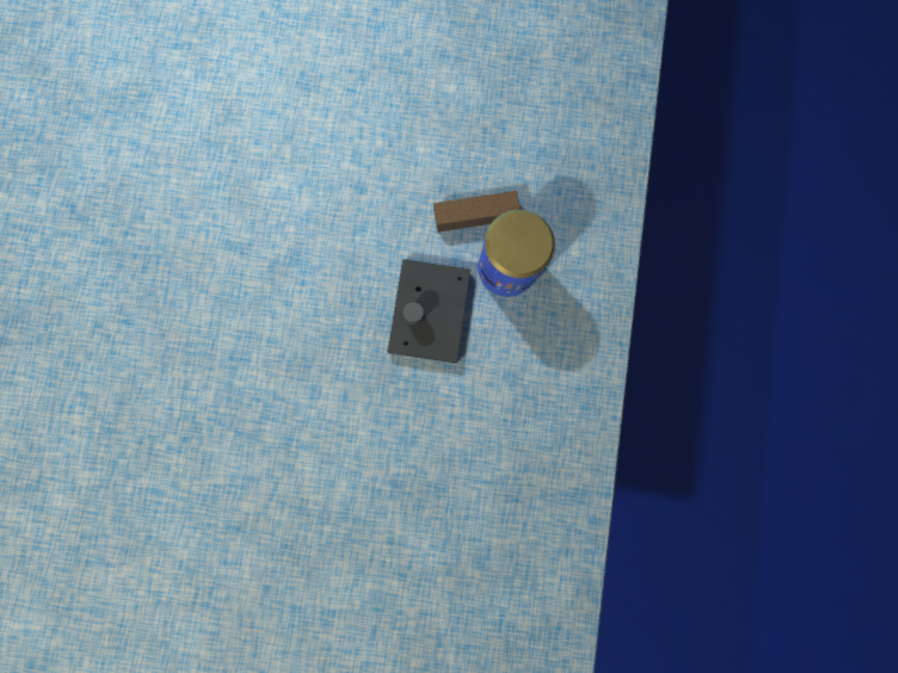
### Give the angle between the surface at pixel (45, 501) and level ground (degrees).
0°

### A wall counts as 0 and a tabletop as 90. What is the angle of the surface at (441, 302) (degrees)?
90°

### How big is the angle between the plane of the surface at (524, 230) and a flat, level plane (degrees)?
0°

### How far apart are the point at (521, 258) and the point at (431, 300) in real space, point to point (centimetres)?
13 centimetres

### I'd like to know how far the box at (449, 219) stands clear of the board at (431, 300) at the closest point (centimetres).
5 centimetres

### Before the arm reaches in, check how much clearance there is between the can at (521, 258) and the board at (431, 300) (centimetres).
1 centimetre

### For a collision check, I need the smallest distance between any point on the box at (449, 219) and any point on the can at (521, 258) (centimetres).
2 centimetres

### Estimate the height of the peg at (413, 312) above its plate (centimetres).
3 centimetres

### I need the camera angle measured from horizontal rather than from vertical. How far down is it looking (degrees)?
83°

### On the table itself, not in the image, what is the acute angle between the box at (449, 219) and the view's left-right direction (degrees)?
9°

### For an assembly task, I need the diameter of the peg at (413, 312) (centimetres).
2 centimetres

